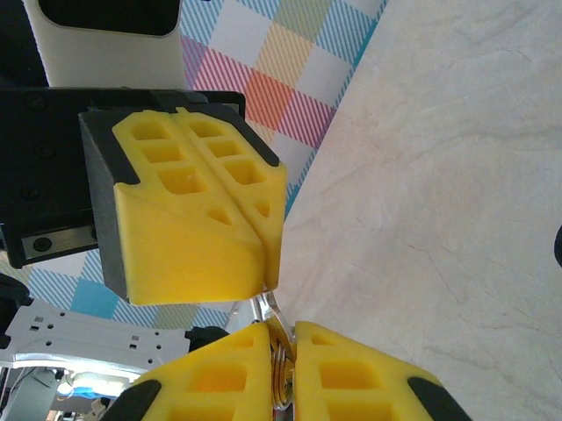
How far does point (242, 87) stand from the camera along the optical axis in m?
0.64

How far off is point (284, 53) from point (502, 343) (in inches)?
22.44

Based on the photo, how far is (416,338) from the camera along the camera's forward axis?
30.3 centimetres

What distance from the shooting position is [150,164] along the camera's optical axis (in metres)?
0.09

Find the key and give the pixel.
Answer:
(279, 373)

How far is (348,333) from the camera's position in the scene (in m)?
0.39

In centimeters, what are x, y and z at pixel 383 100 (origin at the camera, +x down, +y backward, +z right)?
(-15.9, -49.0, 15.2)

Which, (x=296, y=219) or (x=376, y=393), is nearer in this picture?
(x=376, y=393)

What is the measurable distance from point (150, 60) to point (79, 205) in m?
0.06

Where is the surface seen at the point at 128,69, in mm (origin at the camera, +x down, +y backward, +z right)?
(-52, -126, -55)

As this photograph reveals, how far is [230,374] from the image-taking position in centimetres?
7.1

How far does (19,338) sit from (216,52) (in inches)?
20.19

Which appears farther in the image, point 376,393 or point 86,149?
point 86,149

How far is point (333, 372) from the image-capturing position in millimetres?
70

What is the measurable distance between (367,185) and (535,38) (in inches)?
8.78

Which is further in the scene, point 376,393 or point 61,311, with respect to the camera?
point 61,311

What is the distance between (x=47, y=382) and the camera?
893mm

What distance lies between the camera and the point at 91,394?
1.22m
